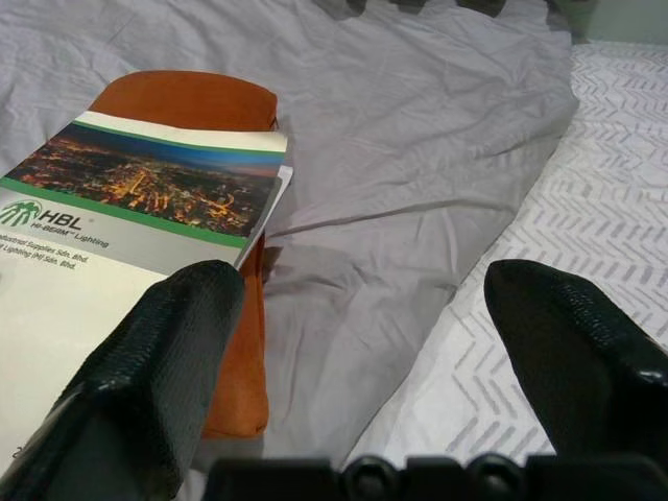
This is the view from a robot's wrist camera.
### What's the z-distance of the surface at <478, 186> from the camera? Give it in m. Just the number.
0.483

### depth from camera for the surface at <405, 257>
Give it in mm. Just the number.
397

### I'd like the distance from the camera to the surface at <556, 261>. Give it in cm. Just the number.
46.2

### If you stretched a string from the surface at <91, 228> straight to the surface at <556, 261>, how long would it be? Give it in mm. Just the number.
445

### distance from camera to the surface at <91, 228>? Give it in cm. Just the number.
28.0

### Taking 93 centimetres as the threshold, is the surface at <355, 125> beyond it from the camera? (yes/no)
No

